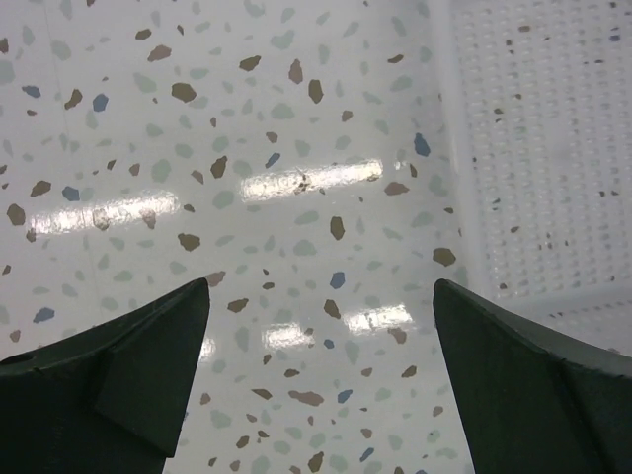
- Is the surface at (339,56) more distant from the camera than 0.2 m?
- Yes
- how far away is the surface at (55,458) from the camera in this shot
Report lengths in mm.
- 68 mm
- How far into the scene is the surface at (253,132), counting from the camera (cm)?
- 33.3 cm
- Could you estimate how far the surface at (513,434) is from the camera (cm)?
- 8.8 cm
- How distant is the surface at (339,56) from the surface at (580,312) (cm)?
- 31.4 cm
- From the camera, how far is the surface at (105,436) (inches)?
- 3.1 in
